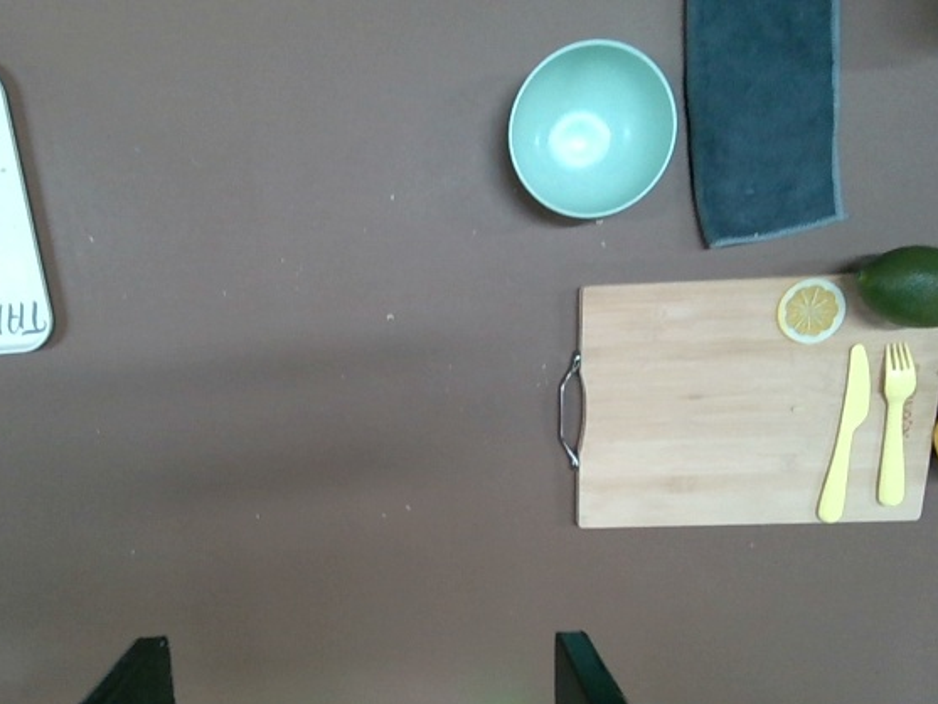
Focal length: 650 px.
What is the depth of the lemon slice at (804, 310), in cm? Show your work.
Physical span ≈ 5.8 cm
Edge pixels: (778, 310), (844, 310)
Apparent span = 844 - 778 = 66 px
Depth = focal length * physical span / apparent span = 650 * 5.8 / 66 = 57.1 cm
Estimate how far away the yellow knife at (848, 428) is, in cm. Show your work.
Physical span ≈ 16.6 cm
Edge pixels: (829, 523), (865, 353)
Apparent span = sqrt((865 - 829)^2 + (523 - 353)^2) = 174 px
Depth = focal length * physical span / apparent span = 650 * 16.6 / 174 = 62.0 cm
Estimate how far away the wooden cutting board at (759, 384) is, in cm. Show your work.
Physical span ≈ 23.5 cm
Edge pixels: (758, 279), (761, 522)
Apparent span = sqrt((761 - 758)^2 + (522 - 279)^2) = 243 px
Depth = focal length * physical span / apparent span = 650 * 23.5 / 243 = 62.9 cm
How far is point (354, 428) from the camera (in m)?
0.646
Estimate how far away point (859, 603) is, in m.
0.658
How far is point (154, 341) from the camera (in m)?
0.636
